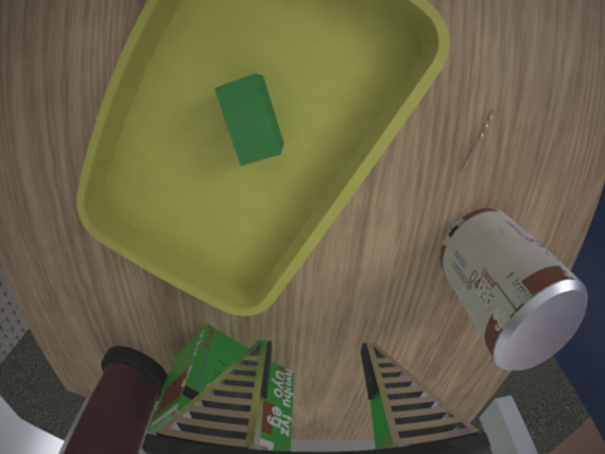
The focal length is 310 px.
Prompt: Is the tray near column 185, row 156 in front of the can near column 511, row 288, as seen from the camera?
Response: No

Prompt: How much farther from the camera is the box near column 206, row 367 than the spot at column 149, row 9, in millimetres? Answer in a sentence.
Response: Depth difference is 104mm.

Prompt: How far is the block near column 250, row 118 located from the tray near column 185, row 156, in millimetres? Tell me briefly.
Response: Looks like 69mm.

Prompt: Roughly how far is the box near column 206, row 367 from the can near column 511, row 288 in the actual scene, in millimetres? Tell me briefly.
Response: Roughly 237mm in a straight line.

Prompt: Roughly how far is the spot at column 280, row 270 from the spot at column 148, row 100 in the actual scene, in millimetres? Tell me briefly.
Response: Best guess: 155mm.

